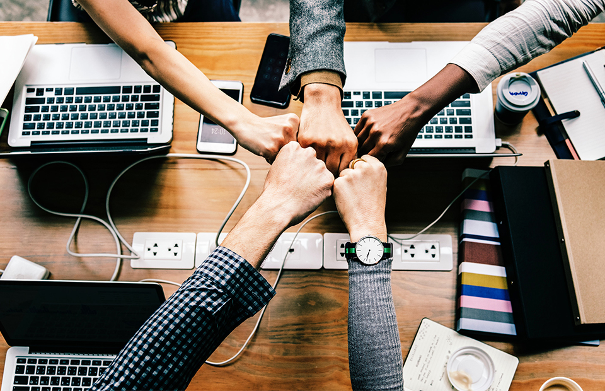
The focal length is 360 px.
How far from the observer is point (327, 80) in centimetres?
81

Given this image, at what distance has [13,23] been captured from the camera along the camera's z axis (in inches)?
39.9

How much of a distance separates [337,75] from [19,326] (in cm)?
91

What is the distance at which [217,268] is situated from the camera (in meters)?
0.62

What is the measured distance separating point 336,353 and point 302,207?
0.38 m

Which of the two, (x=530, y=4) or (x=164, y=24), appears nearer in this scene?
(x=530, y=4)

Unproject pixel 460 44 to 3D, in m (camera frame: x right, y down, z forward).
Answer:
(0.41, -0.39, 0.92)

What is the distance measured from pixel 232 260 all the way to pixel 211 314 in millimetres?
95

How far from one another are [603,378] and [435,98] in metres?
0.74

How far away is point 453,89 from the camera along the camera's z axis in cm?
79

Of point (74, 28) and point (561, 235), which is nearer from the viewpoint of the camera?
point (561, 235)

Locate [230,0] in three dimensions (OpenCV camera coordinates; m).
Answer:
(-0.24, -0.67, 1.22)

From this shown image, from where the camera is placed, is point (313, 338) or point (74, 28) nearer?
point (313, 338)

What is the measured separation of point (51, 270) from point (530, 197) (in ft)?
3.87

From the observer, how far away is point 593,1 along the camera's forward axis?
816 mm

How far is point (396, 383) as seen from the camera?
0.64 metres

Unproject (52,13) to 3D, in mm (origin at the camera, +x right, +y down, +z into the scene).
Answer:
(-811, -590, 1164)

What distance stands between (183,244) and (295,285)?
0.30m

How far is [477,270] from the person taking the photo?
849 millimetres

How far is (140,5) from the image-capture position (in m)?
0.95

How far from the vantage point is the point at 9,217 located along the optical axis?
0.92 m
